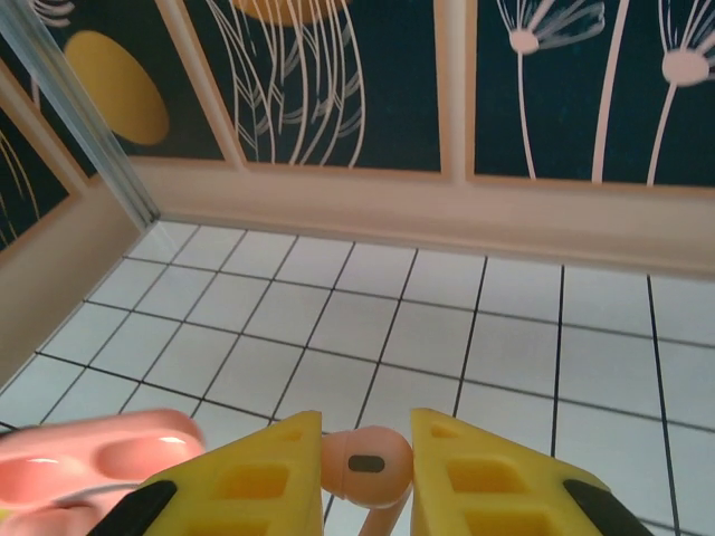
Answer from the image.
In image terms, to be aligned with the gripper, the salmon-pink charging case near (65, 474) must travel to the right.
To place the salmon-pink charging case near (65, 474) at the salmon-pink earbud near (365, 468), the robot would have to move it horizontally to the right in the image.
